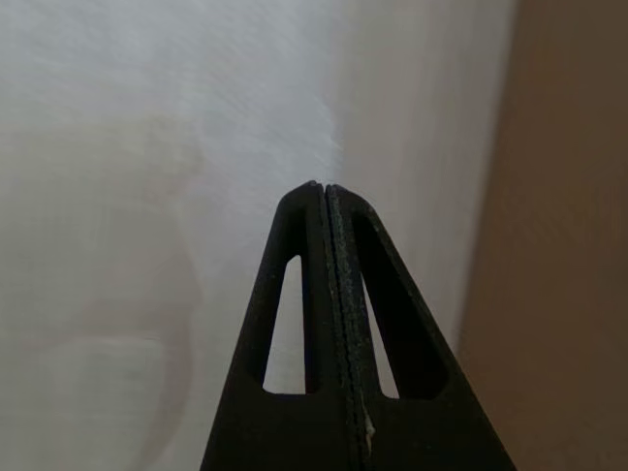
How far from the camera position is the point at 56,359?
0.569 ft

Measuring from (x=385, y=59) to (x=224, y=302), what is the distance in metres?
0.09

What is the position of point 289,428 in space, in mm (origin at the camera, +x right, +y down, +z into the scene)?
(-3, 25, 79)

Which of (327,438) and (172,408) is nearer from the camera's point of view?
(327,438)

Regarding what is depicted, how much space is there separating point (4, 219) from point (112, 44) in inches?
2.14

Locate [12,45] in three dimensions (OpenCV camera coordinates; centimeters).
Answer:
(-7.6, -4.8, 15.0)

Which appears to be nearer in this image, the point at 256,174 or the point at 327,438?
the point at 327,438

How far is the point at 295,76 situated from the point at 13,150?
0.08m

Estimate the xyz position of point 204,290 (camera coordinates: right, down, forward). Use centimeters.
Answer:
(-3.3, 1.6, 18.3)

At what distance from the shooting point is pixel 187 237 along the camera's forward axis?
17.8 cm

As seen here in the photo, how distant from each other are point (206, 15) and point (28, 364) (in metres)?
0.11

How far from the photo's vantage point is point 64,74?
0.16 meters

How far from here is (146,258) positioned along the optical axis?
6.90 inches

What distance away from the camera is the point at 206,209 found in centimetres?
17.8

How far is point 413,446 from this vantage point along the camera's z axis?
0.253 ft

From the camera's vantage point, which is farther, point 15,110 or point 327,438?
point 15,110

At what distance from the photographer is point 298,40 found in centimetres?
17.5

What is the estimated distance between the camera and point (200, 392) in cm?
19.2

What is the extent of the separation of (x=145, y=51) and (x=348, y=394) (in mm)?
115

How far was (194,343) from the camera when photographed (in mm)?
187

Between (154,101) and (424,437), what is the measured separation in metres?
0.12
